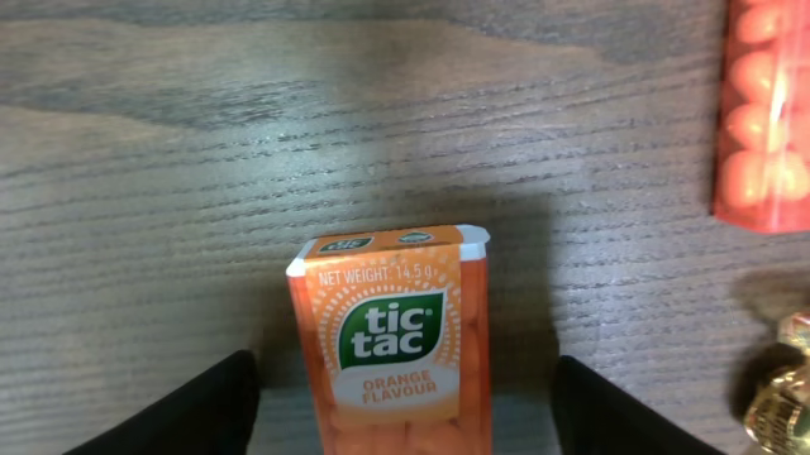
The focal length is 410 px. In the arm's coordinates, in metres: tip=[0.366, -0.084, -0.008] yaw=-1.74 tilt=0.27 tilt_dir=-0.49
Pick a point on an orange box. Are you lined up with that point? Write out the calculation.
Orange box: pixel (394, 335)
Where the gripper would land: (397, 380)
Gap right in the image: about -0.001 m
Gap up in the image: about 0.019 m
Image right, in the arm's axes = (cos(yaw), sin(yaw)) = (cos(-1.74), sin(-1.74)) = (-0.168, -0.986)
Image up, in the arm's axes = (-sin(yaw), cos(yaw)) = (0.986, -0.168)
Move = gap right * image right + gap up * image up = -0.001 * (-0.168, -0.986) + 0.019 * (0.986, -0.168) = (0.019, -0.002) m
New position = tip + move = (0.366, -0.084) + (0.019, -0.002) = (0.385, -0.086) m
Distance to move = sqrt(0.019^2 + (-0.002)^2) = 0.019 m
Lined up (within 0.02 m)? 0.019 < 0.02, so yes
